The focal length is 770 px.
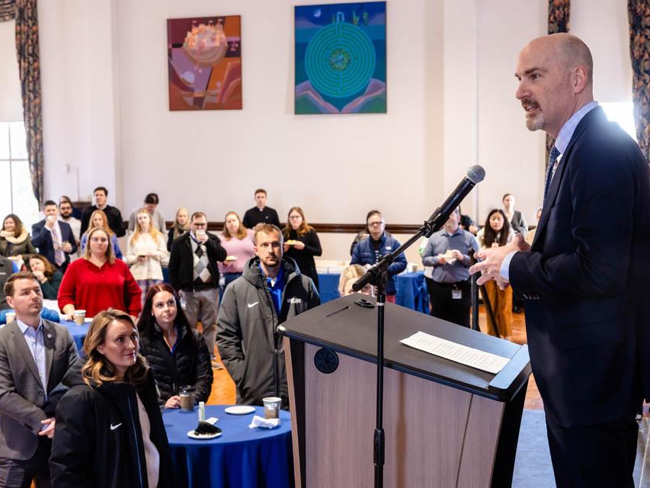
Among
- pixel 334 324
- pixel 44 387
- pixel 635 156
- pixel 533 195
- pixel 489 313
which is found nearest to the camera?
pixel 635 156

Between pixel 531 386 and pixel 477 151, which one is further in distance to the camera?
pixel 477 151

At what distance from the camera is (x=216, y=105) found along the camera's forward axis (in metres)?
11.9

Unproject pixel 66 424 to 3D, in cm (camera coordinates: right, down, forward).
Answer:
(-101, 71, 302)

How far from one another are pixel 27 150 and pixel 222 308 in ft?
32.0

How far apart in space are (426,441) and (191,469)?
177 centimetres

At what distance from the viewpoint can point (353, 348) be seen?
6.08 feet

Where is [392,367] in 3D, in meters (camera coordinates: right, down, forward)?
(0.16, 0.29, 1.82)

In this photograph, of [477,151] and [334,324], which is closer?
[334,324]

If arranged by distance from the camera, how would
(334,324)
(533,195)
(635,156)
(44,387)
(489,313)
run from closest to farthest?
(635,156) < (334,324) < (44,387) < (489,313) < (533,195)

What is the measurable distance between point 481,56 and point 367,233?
13.2 feet

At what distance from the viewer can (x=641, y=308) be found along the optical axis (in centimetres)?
170

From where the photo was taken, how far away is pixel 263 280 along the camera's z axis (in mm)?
4218

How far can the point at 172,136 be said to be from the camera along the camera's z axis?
12184 mm

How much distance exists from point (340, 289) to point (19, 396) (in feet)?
7.01

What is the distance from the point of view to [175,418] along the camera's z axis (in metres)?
3.73

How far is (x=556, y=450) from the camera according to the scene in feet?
5.66

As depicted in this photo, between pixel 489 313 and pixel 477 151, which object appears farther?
pixel 477 151

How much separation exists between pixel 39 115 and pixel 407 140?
19.4 ft

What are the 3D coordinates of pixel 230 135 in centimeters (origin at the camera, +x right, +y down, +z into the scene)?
(-146, -168, 1195)

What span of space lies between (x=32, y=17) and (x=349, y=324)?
468 inches

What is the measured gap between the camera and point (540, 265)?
168 centimetres

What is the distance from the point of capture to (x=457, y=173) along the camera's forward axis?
10.9 m
